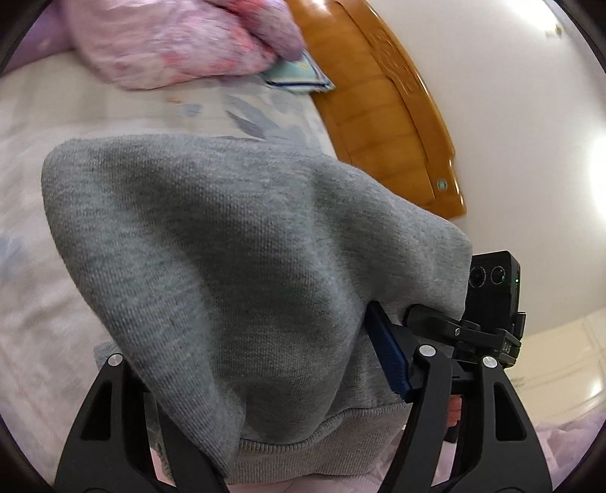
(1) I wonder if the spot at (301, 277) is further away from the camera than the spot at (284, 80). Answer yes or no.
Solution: no
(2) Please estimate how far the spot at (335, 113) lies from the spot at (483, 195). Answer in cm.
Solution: It's about 89.1 cm.
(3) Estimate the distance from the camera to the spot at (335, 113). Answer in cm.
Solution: About 108.4 cm.
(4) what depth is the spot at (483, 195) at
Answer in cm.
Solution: 90.8 cm.
